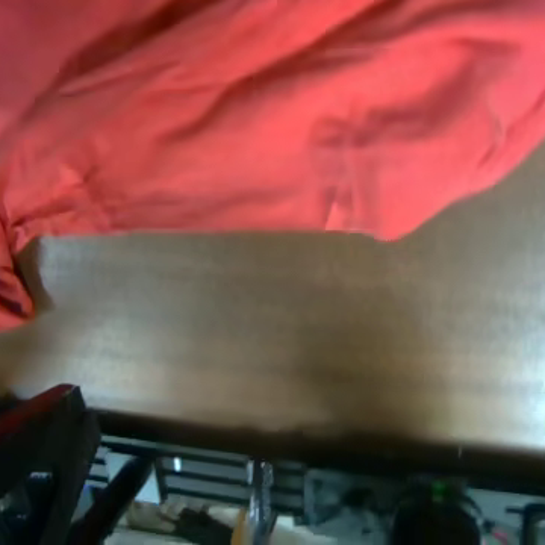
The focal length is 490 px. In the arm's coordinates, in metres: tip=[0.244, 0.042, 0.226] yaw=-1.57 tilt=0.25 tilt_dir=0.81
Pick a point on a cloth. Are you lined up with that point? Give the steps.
Cloth: at (50, 115)
Going straight down, the gripper lands at: (387, 242)
Error right in the picture ≈ -0.215 m
Error up in the picture ≈ 0.074 m
Picture right, in the arm's axes = (cos(yaw), sin(yaw)) = (cos(-1.57), sin(-1.57)) = (0.001, -1.000)
Picture up, in the arm's axes = (-sin(yaw), cos(yaw)) = (1.000, 0.001)
Move = error right · picture right + error up · picture up = -0.215 · (0.001, -1.000) + 0.074 · (1.000, 0.001) = (0.074, 0.215) m
Target = tip + move = (0.244, 0.042) + (0.074, 0.215) = (0.318, 0.257) m
Length of the move = √(0.074² + 0.215²) = 0.227 m
Lined up (within 0.02 m)? 0.227 ≥ 0.02, so no
